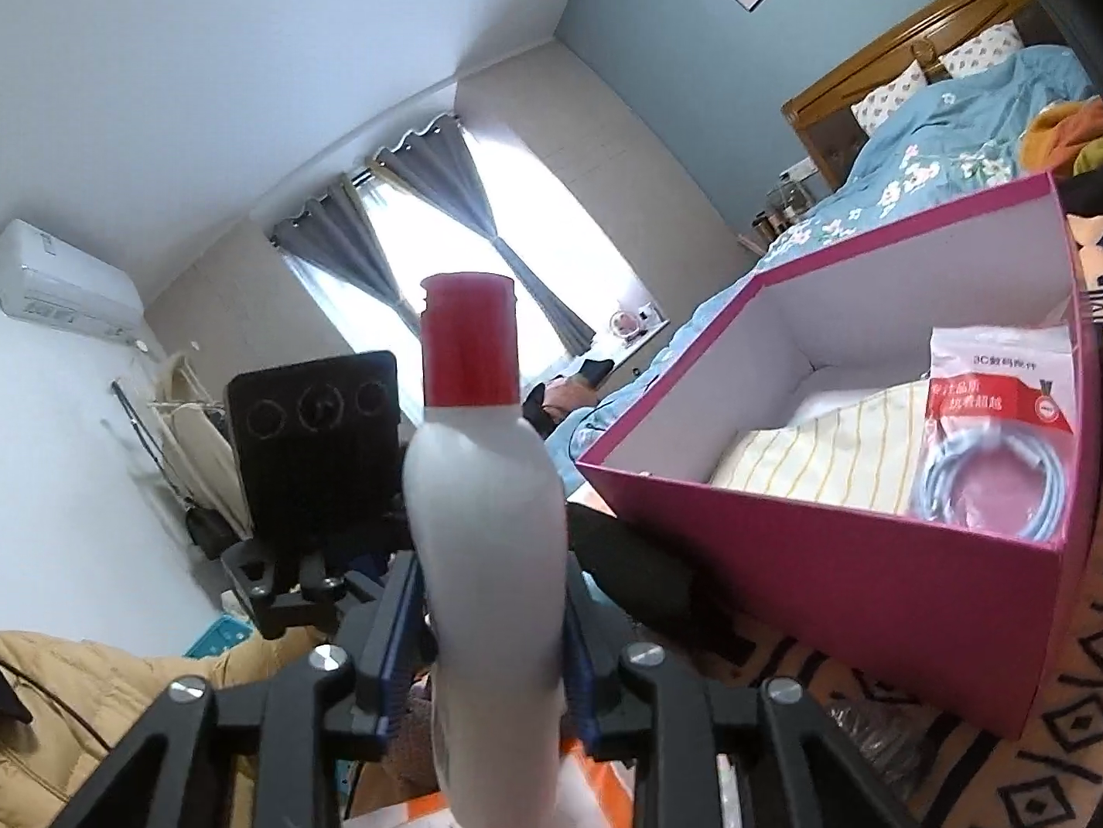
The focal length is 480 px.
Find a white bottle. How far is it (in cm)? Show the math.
Pixel: (483, 487)
Endpoints: (422, 564), (566, 548)
Size in the image = √((566 − 422)² + (564 − 548)²) = 145 px
True size ≈ 2.8 cm
Depth = focal length × true size / size in the image = 480 × 2.8 / 145 = 9.3 cm
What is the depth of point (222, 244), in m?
2.163
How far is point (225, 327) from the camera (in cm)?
219.3
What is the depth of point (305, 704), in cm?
6.5
